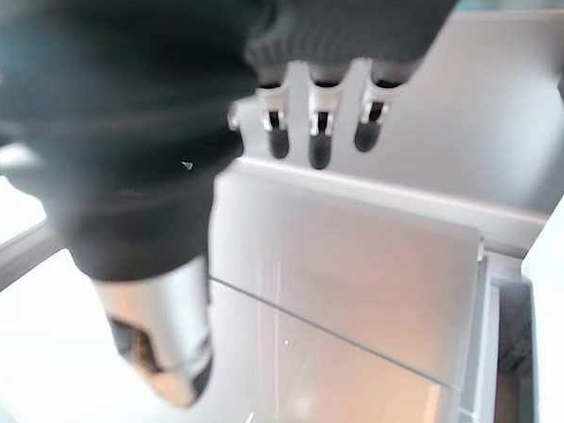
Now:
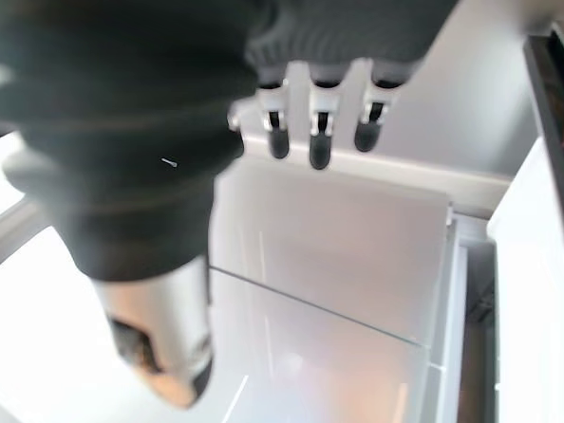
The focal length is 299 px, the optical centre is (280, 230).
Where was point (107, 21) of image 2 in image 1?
on the gripper
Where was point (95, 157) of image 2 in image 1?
on the gripper
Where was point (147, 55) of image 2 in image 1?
on the gripper
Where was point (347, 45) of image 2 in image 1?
on the gripper
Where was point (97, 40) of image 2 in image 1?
on the gripper
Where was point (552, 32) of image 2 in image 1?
out of view
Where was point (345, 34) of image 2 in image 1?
on the gripper
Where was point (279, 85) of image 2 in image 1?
on the gripper
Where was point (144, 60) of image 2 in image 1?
on the gripper
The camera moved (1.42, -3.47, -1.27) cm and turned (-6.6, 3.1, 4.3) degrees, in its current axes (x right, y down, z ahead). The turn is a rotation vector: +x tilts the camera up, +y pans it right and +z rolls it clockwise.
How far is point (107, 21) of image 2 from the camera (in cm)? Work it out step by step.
Match in image 1: it moves with the camera, so can't triangulate
Depth by eye ≈ 4.2 cm
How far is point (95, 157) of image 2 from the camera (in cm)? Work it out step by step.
Match in image 1: it moves with the camera, so can't triangulate
Depth by eye ≈ 5.2 cm
